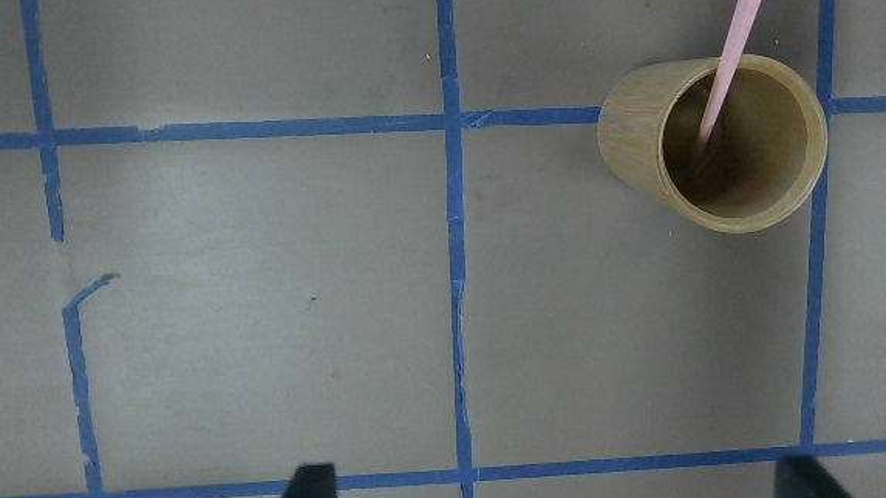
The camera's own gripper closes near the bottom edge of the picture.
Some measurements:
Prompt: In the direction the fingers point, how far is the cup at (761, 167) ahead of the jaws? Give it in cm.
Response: 23.2 centimeters

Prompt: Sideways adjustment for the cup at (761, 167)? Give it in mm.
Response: 128 millimeters right

